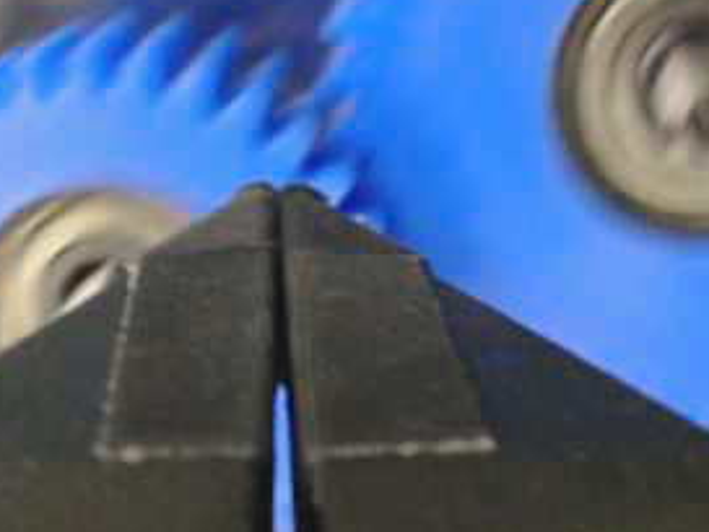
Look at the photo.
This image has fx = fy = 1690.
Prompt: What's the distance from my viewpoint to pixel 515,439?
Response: Roughly 9.5 cm.

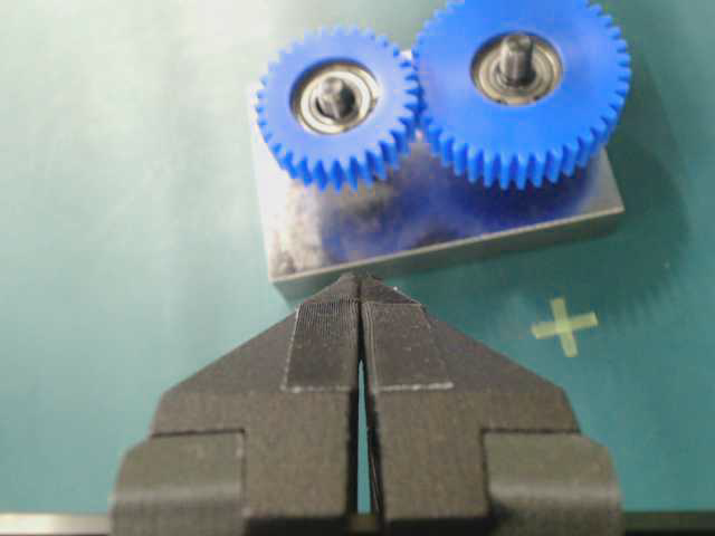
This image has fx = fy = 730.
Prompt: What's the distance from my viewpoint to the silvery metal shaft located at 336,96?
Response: Roughly 26.5 cm.

